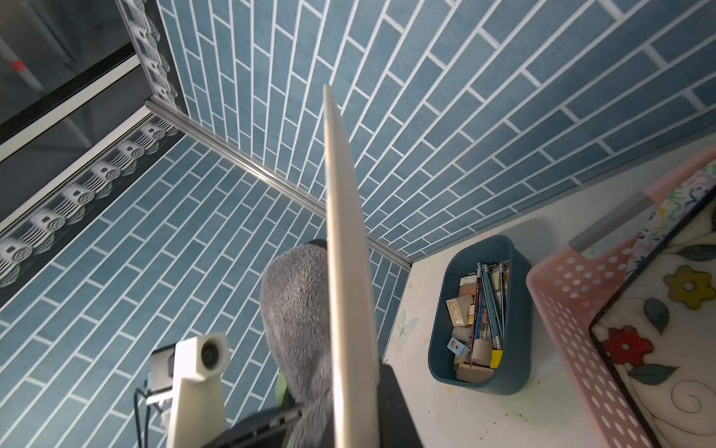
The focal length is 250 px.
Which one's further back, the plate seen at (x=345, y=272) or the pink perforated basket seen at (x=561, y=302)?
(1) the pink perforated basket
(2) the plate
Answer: 1
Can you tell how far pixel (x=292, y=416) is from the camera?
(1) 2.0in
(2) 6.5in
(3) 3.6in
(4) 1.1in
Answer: 2
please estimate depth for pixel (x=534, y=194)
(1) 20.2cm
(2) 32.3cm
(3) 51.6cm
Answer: 3
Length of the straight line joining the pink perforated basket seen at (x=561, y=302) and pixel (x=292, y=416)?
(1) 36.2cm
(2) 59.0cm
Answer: 1
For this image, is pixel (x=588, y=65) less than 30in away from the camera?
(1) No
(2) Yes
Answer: 2
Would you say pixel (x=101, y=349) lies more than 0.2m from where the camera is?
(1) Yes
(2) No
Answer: 1
